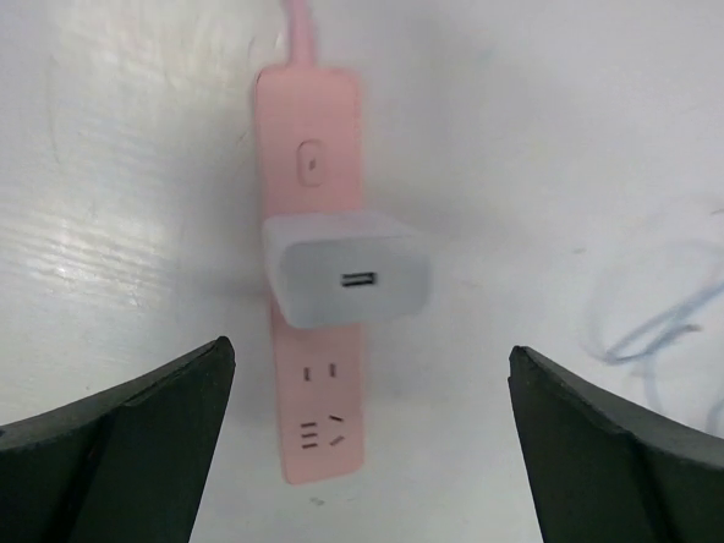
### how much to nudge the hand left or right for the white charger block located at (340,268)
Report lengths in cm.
Roughly 1.1 centimeters left for the white charger block located at (340,268).

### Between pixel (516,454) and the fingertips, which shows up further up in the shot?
In the shot, the fingertips appear further up.

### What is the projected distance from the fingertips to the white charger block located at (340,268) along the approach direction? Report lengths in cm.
Approx. 3.1 centimeters.

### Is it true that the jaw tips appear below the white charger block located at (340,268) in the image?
Yes.

